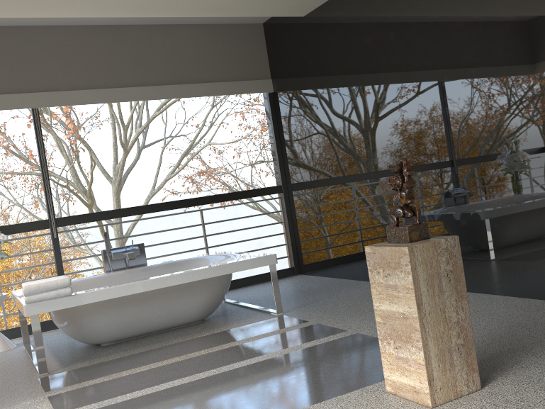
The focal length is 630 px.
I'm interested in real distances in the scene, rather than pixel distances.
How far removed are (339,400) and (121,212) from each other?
4.20 meters

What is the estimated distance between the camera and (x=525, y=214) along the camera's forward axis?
14.1ft

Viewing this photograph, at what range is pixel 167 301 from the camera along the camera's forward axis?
508cm

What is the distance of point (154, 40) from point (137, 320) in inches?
127

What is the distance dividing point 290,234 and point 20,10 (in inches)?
147

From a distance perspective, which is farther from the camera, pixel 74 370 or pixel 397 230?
pixel 74 370

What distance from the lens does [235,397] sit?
10.7ft

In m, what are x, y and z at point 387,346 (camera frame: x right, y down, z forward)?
(0.53, 0.65, 2.89)

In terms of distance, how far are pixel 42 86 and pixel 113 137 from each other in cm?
1360

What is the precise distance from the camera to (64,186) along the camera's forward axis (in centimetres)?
1723

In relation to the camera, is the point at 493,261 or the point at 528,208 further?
the point at 493,261

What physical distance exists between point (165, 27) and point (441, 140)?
3477 millimetres

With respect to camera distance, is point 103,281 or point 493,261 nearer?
point 493,261

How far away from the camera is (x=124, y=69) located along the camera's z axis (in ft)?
21.9

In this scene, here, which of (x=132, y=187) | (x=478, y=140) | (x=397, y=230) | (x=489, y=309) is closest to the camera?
(x=397, y=230)

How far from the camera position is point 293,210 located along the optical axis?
7.39 metres

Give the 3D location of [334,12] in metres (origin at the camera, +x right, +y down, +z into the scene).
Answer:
(0.60, -1.85, 6.02)

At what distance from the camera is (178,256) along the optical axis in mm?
8457

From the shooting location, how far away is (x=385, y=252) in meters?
2.79

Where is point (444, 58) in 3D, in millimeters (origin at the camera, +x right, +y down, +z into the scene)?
(1325, -1123, 4772)

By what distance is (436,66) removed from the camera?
4871mm

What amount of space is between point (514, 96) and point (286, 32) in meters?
3.29

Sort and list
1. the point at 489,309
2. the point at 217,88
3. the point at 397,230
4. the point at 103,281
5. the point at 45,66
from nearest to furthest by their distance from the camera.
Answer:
the point at 397,230
the point at 489,309
the point at 103,281
the point at 45,66
the point at 217,88
